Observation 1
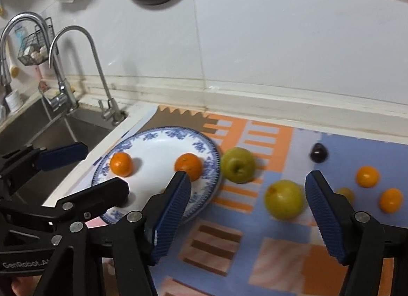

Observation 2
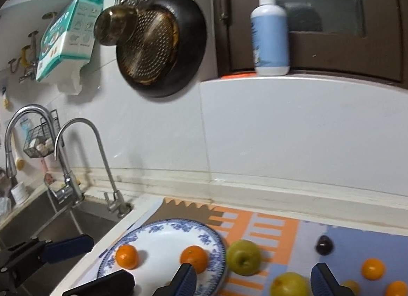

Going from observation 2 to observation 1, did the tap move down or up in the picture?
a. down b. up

b. up

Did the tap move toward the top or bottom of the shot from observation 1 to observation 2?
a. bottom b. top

a. bottom

